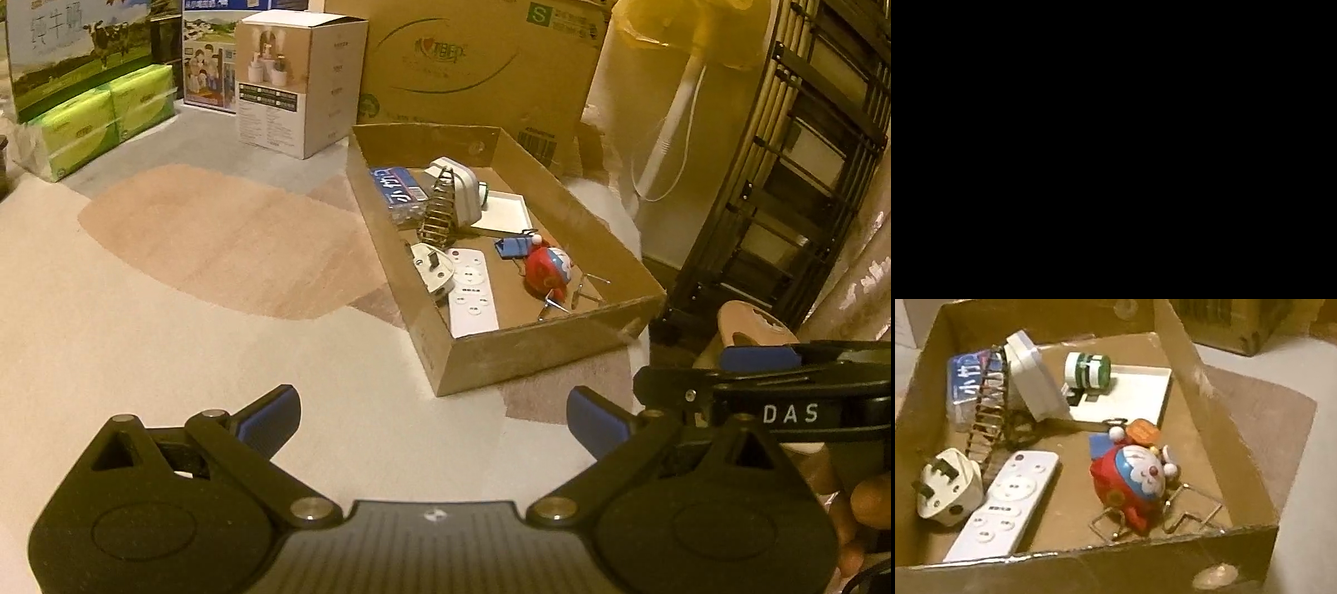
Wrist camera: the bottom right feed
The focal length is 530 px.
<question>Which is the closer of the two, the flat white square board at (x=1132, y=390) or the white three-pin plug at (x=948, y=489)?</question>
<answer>The white three-pin plug.</answer>
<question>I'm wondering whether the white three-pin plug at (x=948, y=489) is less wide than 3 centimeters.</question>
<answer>No.</answer>
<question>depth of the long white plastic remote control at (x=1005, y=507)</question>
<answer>Approx. 34.0 centimeters.</answer>
